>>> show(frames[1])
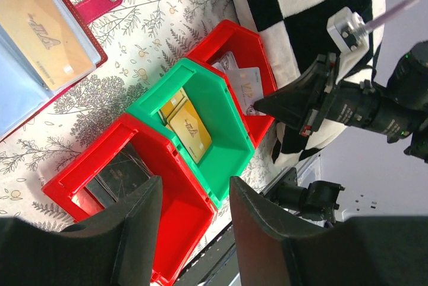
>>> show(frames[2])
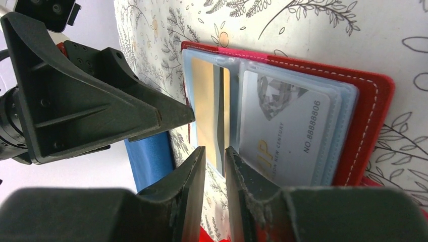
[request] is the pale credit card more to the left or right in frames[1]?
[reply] left
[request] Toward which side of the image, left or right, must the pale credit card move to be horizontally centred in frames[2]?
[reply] left
